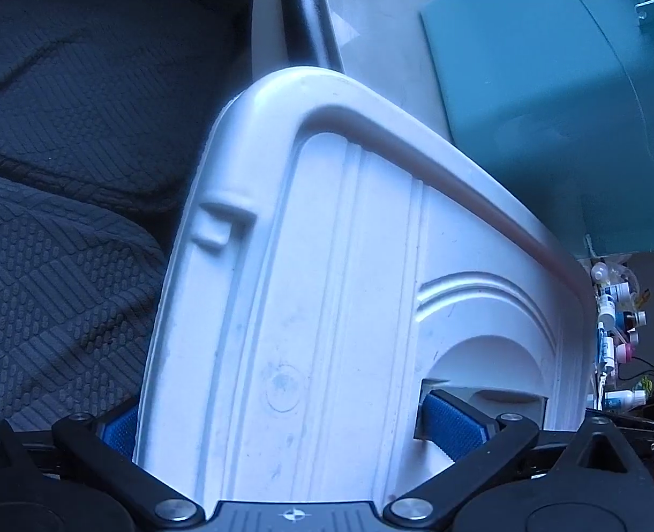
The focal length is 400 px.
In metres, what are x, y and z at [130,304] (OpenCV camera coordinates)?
(-0.157, 0.029, 0.296)

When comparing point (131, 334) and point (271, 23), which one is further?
point (131, 334)

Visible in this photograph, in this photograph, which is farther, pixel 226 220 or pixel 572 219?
pixel 572 219

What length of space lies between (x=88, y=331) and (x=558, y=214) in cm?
37.9

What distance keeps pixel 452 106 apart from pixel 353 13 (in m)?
0.081

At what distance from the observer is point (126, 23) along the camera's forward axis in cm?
36.6

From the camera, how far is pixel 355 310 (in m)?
0.116

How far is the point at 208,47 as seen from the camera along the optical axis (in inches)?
17.45

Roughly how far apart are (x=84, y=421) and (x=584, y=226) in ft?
1.214

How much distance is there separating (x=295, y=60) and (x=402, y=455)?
0.497 feet

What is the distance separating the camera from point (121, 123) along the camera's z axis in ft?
1.112

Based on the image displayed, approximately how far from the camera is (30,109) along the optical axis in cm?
27.2

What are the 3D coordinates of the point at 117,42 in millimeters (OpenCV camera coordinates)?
(-225, -254, 352)

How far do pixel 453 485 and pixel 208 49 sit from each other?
1.714 ft

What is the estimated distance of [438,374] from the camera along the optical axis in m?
0.140

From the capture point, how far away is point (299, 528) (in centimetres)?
5.2

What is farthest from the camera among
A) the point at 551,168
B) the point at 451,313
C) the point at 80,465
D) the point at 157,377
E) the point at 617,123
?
the point at 551,168

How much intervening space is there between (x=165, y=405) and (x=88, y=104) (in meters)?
0.355

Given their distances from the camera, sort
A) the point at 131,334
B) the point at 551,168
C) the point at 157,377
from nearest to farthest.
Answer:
the point at 157,377, the point at 551,168, the point at 131,334

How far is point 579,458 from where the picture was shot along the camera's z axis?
6.7cm

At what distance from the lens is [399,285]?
5.11 inches

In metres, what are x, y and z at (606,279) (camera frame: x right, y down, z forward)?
(0.696, 0.018, 0.828)

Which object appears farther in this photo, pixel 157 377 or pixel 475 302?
pixel 475 302
